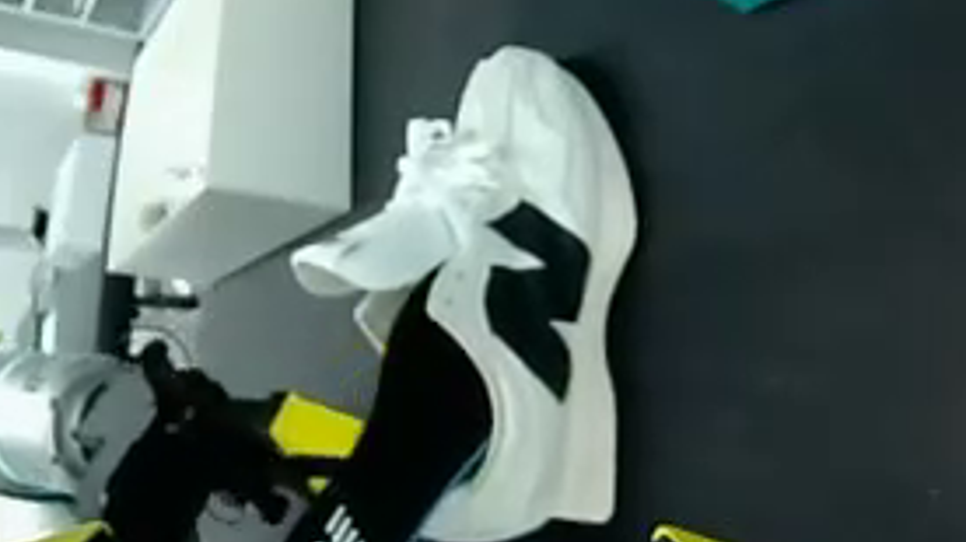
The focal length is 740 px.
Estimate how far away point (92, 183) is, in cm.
180.3
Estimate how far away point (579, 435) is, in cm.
37.1
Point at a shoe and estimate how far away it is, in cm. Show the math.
Location: (509, 208)
Opposite edges: (415, 123), (608, 520)
Span in pixels = sqrt((608 - 415)^2 + (520 - 123)^2) = 441 px
Physical span ≈ 25.4 cm
Depth = focal length * physical span / span in pixels = 740 * 25.4 / 441 = 42.6 cm
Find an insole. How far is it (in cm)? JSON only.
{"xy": [425, 435], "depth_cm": 34.8}
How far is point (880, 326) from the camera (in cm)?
26.5
